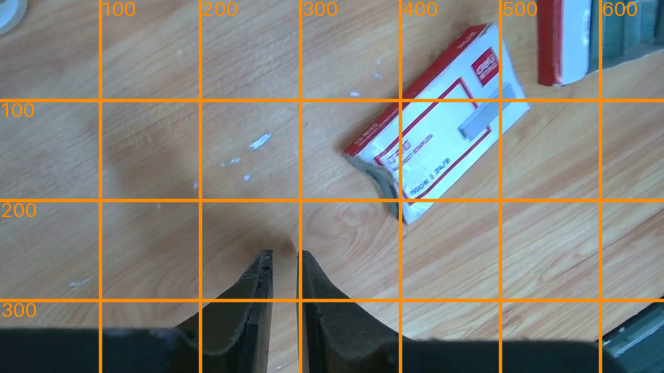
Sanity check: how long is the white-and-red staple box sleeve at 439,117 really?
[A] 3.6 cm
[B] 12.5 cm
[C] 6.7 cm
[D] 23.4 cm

[C]

